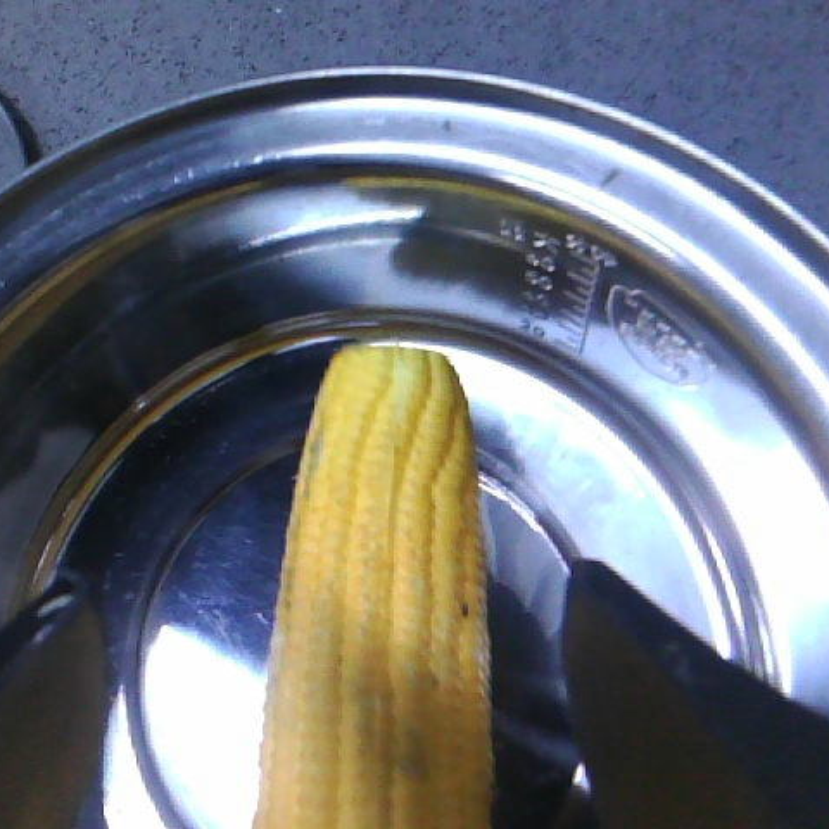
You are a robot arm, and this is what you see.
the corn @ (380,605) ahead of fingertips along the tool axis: 2 inches
